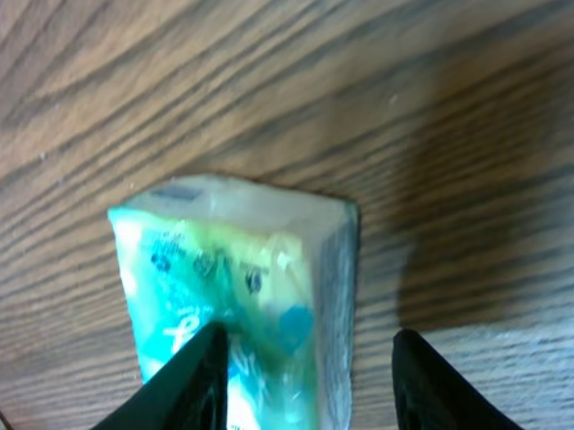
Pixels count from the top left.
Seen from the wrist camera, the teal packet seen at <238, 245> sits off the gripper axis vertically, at 2.8 cm up.
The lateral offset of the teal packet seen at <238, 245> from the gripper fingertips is 1.6 cm to the left.
